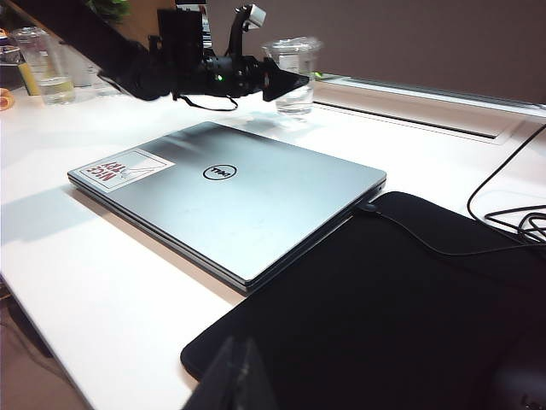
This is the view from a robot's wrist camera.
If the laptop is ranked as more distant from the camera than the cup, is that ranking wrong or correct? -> wrong
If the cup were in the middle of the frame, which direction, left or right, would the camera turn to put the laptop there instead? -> right
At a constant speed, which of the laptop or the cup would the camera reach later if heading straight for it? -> the cup
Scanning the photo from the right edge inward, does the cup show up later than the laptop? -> yes
